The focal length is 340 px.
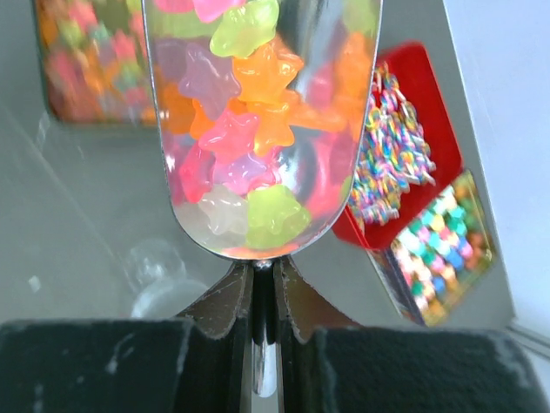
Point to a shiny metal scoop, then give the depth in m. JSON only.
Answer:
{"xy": [321, 205], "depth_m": 0.120}

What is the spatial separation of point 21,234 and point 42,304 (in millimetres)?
66

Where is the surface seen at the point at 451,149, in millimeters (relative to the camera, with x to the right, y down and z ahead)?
(229, -74, 441)

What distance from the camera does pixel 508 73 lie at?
44.8cm

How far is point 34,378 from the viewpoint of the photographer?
3.0cm

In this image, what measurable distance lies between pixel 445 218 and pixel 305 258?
0.776 feet

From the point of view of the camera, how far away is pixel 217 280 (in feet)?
1.232

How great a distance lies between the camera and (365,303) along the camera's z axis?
481 millimetres

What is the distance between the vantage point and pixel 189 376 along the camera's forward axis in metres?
0.031

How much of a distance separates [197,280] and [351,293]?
0.217 m

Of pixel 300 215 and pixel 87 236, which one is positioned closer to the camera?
pixel 300 215

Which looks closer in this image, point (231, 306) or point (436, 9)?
point (231, 306)

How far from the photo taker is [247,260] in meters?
0.115

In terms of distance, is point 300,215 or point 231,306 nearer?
point 231,306

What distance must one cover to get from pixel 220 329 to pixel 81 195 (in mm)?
289

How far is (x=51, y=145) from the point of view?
28.9 cm

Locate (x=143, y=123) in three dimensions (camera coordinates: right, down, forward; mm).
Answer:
(-115, -72, 297)

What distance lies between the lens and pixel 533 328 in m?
0.654
